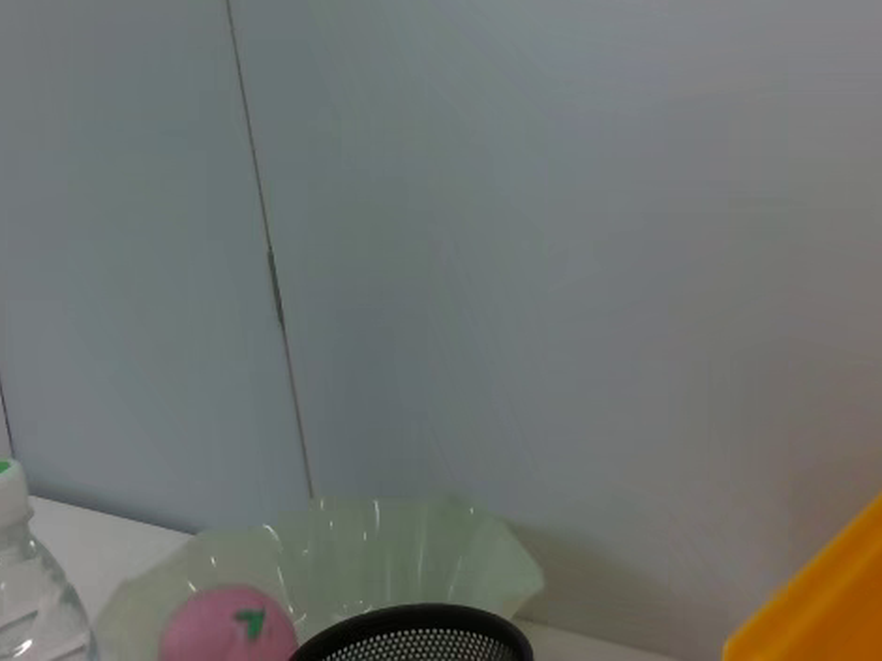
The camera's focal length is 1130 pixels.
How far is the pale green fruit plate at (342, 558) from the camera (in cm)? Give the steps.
Actual size ≈ 21.3 cm
Opposite edges: (112, 596), (520, 545)
Apparent size = sqrt((520 - 112)^2 + (596 - 545)^2) = 411 px
Distance = focal length * actual size / apparent size = 1130 * 21.3 / 411 = 58.6 cm
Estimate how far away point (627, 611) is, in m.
0.559
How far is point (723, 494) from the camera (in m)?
0.508
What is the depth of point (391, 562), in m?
0.630
